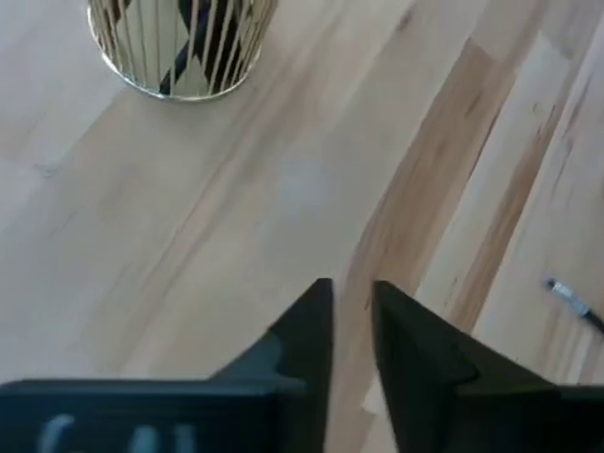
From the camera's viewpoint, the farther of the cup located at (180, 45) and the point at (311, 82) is the point at (311, 82).
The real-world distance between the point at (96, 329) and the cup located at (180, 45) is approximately 0.12m.
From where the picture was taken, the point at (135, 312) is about 0.18m away.
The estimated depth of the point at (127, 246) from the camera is 0.18m.
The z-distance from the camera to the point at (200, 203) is 0.19m.
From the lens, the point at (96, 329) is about 0.17m away.
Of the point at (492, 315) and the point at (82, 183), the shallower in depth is the point at (82, 183).
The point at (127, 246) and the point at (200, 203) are 0.04m apart.
